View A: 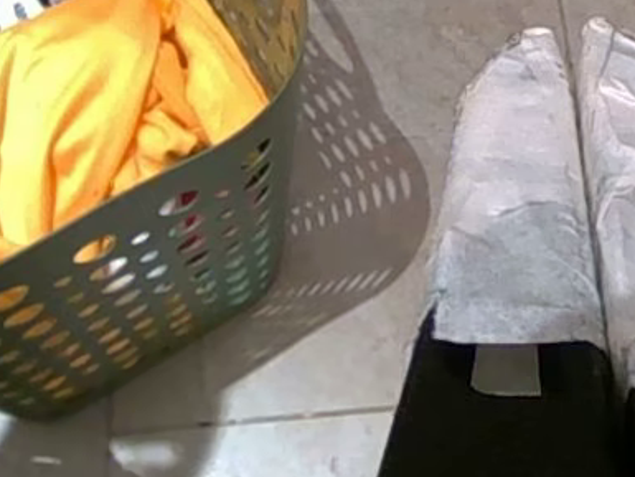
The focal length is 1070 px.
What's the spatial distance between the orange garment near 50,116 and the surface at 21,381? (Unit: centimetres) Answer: 14.5 cm
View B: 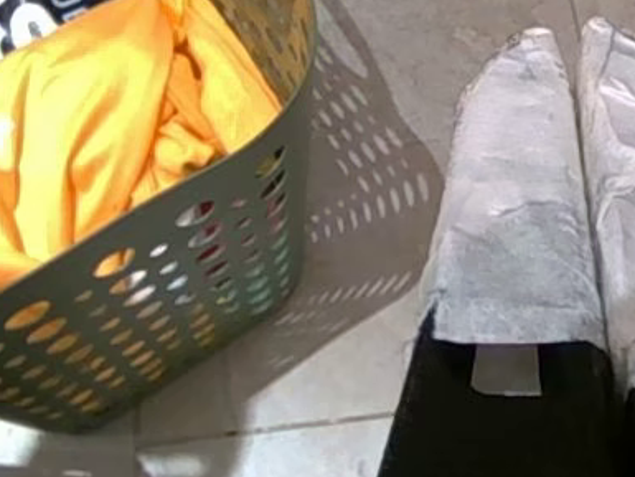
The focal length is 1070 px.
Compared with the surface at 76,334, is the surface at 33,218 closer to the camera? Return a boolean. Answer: false
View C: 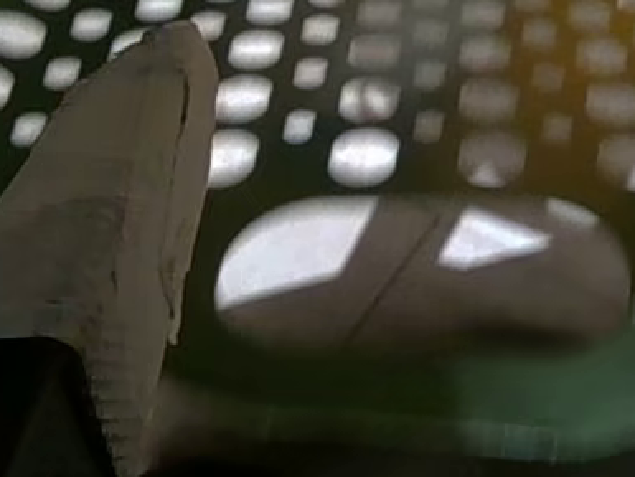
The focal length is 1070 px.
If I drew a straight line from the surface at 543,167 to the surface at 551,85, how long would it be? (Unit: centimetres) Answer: 4.6 cm
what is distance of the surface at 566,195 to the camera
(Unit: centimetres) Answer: 30.0 cm
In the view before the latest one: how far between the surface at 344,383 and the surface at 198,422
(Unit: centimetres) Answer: 9.5 cm
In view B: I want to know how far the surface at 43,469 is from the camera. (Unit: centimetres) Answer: 72.3 cm
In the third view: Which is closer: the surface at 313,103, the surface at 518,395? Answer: the surface at 518,395
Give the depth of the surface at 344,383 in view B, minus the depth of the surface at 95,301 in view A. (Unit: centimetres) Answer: 19.5 cm
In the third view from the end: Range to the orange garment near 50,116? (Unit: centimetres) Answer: 61.7 cm
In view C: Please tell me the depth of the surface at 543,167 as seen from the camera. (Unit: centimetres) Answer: 31.1 cm
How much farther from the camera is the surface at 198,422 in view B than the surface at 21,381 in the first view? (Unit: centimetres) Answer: 14.1 cm
